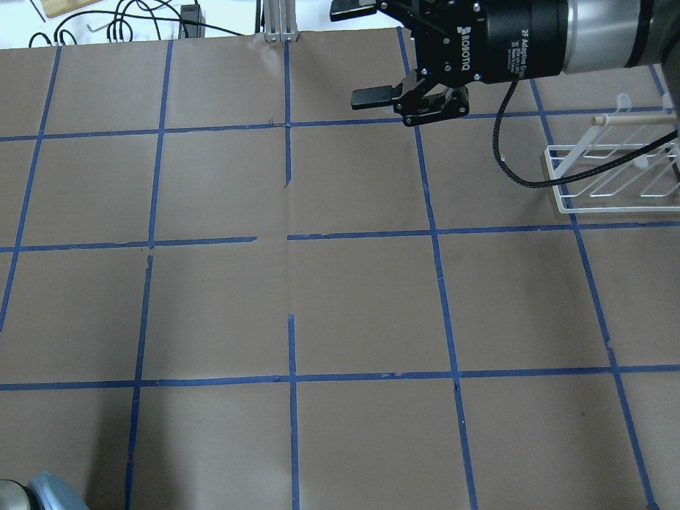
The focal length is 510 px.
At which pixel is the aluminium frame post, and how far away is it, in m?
(279, 5), 0.988 m
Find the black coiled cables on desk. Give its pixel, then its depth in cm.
(183, 9), 121.4 cm
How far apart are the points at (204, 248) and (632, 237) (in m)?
0.72
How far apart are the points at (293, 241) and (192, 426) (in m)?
0.34
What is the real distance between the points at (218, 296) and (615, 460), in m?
0.62
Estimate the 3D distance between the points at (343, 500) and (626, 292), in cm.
54.6
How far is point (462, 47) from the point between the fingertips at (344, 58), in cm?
9.9
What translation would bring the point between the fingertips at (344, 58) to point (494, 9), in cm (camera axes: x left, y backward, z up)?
-10.1, 7.8, 0.8
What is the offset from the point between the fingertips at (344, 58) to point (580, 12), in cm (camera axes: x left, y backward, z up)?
-15.3, 9.7, -0.3
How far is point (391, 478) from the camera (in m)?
0.72
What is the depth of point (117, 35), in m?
1.17
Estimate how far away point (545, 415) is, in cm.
74.4
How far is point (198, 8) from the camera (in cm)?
121.8
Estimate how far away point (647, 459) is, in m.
0.72
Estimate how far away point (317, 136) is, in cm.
96.4
